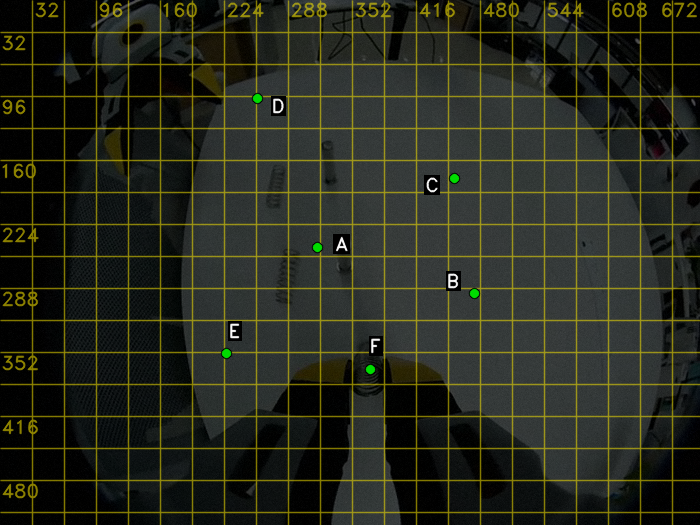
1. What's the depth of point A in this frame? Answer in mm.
226 mm.
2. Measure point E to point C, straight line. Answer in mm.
326 mm.
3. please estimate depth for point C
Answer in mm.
263 mm.
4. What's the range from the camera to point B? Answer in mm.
218 mm.
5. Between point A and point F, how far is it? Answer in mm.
144 mm.
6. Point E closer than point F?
No.
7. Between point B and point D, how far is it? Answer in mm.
450 mm.
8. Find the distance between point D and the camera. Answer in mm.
311 mm.
